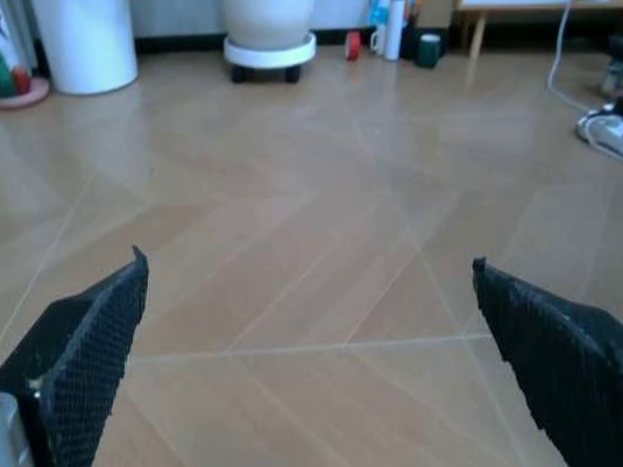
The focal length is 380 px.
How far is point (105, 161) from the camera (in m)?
1.121
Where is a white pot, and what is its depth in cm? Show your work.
Pixel: (268, 14)
Opposite edges: (225, 16), (311, 16)
Span in the image = 311 - 225 = 86 px
Real span ≈ 34.0 cm
Distance = focal length × real span / span in the image = 380 × 34.0 / 86 = 150.2 cm
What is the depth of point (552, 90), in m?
1.431
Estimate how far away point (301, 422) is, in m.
0.540
